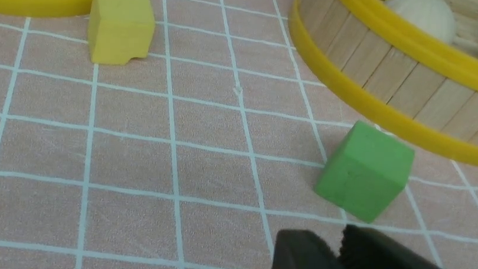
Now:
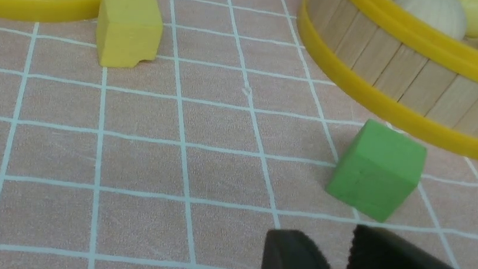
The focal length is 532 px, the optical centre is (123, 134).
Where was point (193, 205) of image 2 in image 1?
[182, 203]
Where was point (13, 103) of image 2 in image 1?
[3, 98]
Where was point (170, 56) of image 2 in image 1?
[162, 54]
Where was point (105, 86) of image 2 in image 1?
[96, 82]
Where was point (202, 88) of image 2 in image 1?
[193, 87]
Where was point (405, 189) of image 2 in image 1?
[393, 191]
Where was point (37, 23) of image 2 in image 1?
[28, 18]
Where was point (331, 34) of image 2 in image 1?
[322, 36]
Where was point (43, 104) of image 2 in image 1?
[34, 100]
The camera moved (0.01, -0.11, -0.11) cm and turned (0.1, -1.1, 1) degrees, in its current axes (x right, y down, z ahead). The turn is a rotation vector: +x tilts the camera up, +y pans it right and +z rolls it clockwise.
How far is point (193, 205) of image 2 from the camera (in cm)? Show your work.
Match in image 1: (182, 203)
Lens distortion: small
With the camera's turn undone = (182, 203) rotated by (-0.1, 1.1, -1) degrees = (194, 203)
Parallax in y = 203 - 205 = -2 px, too small to triangulate
Depth ≈ 29.9 cm
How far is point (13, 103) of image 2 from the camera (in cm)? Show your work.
Match in image 1: (3, 98)
Lens distortion: small
With the camera's turn undone = (3, 98) rotated by (-0.1, 1.1, -1) degrees = (13, 101)
Parallax in y = 101 - 103 = -2 px, too small to triangulate
Depth ≈ 32.5 cm
